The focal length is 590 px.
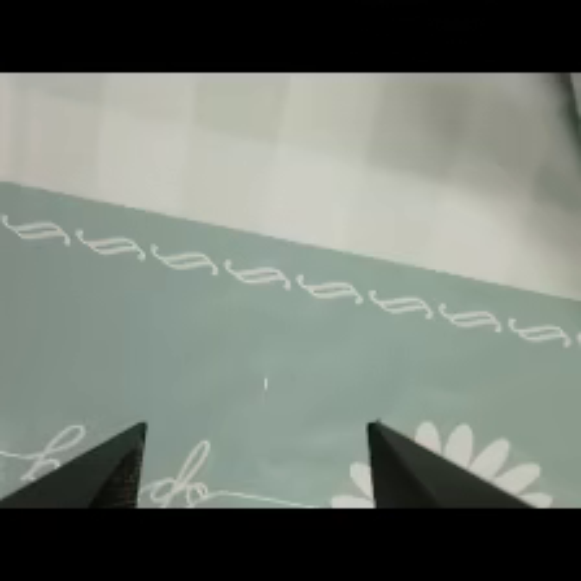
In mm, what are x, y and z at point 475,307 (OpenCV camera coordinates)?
(109, -8, 289)

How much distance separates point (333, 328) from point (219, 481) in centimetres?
10.2

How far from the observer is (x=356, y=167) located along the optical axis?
0.272m

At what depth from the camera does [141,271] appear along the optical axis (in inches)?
11.28

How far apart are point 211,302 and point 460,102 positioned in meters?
0.145

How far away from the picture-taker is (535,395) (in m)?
0.301

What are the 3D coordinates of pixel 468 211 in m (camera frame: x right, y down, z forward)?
(0.101, -0.053, 0.278)

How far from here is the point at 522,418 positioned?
30.4 cm

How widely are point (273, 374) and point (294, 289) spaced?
4.5 centimetres

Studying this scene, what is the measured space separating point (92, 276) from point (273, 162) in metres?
0.102

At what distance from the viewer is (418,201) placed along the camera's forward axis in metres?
0.276

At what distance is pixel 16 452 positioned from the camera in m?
0.312

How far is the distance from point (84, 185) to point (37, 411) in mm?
118

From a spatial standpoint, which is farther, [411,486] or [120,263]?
[120,263]

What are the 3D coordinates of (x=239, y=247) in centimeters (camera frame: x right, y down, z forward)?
(-0.6, -3.7, 28.3)

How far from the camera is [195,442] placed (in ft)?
1.013

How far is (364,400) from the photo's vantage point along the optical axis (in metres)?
0.302

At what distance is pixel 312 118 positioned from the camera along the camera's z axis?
266 millimetres

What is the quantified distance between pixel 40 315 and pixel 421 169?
19.4 cm

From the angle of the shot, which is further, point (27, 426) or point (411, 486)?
point (27, 426)

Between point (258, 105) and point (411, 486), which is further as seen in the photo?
point (258, 105)
